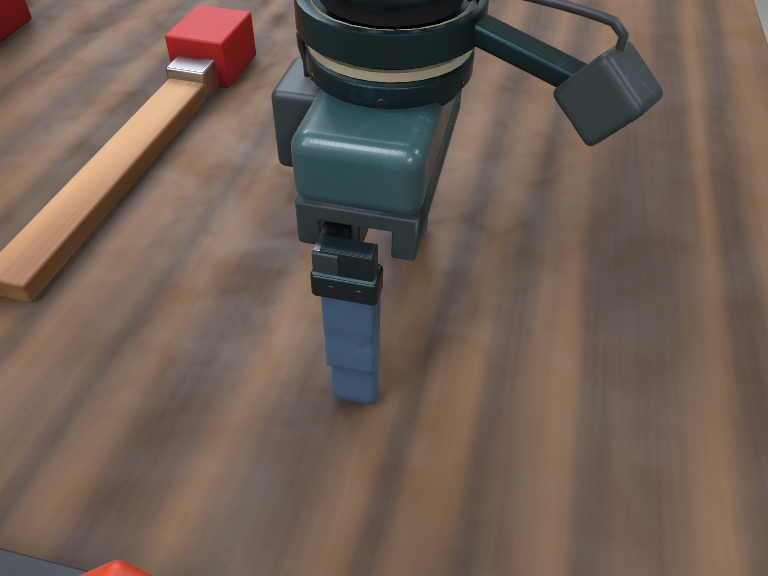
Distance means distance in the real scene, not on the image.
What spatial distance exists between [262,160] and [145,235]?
9.5cm

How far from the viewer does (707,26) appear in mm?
596

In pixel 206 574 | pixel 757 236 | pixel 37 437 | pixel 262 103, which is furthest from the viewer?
pixel 262 103

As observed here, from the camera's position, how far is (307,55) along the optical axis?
10.12 inches

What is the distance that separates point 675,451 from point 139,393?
24.3 cm

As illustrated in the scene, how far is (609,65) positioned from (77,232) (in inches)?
11.63

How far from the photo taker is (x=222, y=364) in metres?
0.33

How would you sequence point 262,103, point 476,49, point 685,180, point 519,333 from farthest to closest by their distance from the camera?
point 476,49 > point 262,103 > point 685,180 > point 519,333

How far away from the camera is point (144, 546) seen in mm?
271

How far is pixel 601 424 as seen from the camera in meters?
0.31

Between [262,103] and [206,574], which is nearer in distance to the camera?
[206,574]

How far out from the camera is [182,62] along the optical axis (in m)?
0.50

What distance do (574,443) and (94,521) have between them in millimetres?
203

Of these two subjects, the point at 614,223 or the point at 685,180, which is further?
the point at 685,180

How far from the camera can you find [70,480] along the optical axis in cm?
29.0

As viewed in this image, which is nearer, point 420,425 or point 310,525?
point 310,525

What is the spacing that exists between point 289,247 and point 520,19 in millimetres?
343

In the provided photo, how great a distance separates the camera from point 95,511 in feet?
0.92

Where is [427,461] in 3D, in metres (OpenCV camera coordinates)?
(0.019, 0.075, 0.298)

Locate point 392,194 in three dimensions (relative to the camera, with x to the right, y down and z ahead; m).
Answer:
(0.003, -0.032, 0.240)

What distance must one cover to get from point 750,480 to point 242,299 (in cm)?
25.2

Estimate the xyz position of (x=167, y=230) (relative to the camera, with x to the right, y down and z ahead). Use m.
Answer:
(-0.126, -0.033, 0.402)

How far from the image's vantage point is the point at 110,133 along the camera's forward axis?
1.547 feet
